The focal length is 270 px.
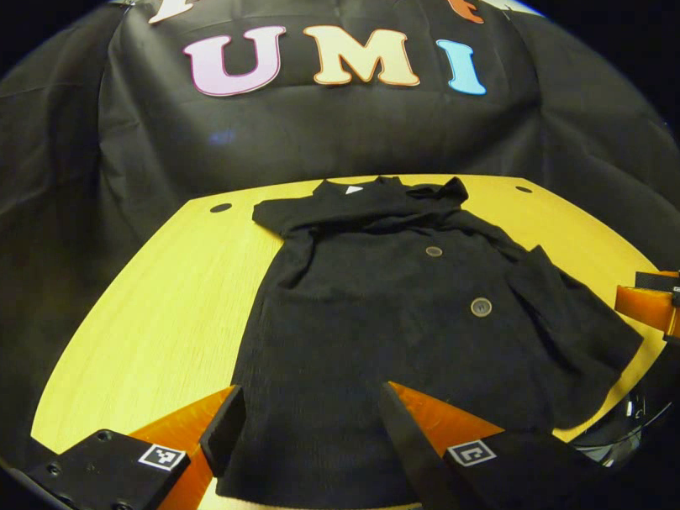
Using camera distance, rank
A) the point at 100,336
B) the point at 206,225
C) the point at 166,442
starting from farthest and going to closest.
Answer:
the point at 206,225
the point at 100,336
the point at 166,442

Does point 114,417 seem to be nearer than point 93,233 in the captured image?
Yes

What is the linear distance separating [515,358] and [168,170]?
944mm

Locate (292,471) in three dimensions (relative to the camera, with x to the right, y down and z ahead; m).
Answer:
(-0.025, 0.154, 0.112)

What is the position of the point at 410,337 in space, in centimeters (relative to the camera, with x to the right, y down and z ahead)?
(6.1, 7.8, 21.1)

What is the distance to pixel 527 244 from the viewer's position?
1.130 ft

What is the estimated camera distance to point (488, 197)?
53.1cm

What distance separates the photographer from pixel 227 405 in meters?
0.102

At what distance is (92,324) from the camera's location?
0.730ft

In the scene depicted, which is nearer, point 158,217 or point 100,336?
point 100,336

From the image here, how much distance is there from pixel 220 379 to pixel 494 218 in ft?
1.617

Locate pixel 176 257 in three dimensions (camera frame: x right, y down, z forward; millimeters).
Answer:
(-252, 0, 360)

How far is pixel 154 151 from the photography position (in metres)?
0.639

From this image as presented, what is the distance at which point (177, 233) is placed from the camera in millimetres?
440

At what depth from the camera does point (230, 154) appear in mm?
690

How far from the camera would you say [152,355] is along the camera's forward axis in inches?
7.71

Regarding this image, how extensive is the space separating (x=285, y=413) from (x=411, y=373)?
0.328ft

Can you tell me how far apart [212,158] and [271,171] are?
189 mm

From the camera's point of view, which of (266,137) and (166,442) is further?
(266,137)

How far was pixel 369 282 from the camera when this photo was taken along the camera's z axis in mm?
277

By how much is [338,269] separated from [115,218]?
0.816 m

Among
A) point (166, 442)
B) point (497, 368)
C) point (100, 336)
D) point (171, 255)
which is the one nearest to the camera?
point (166, 442)

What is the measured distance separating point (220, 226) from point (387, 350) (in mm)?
389
